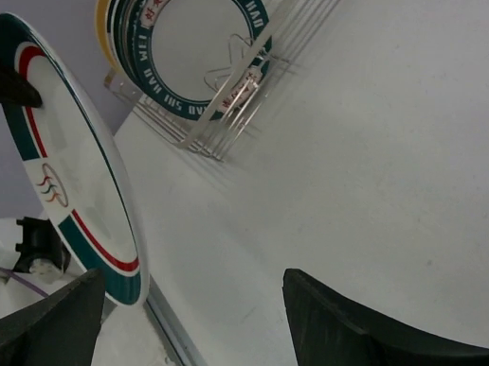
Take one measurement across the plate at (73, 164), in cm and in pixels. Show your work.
Real size ≈ 19.2 cm
Opposite edges: (8, 14), (134, 304)
Apparent size = √((134 - 8)² + (304 - 14)²) = 316 px
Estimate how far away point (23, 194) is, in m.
0.846
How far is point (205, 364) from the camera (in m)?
0.479
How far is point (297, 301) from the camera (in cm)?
12.7
